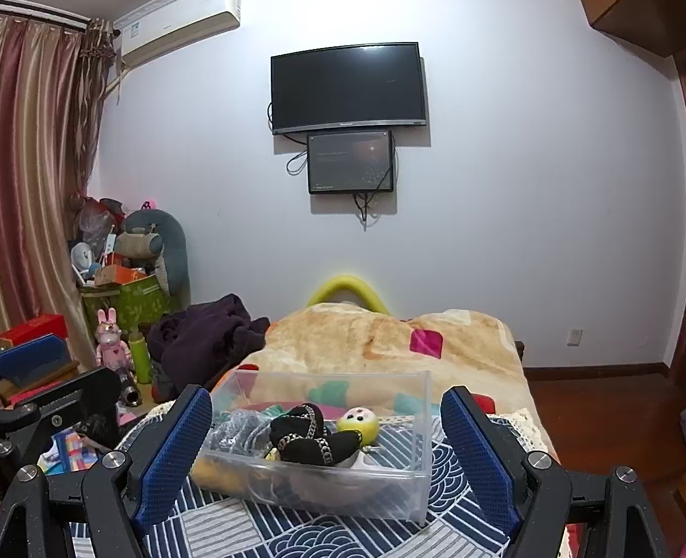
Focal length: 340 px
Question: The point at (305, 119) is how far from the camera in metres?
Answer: Approx. 1.47m

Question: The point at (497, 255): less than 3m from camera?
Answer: Yes

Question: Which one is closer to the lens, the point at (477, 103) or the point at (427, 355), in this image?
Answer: The point at (427, 355)

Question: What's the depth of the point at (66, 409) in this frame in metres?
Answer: Approx. 0.09m

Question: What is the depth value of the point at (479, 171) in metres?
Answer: Approx. 1.45m

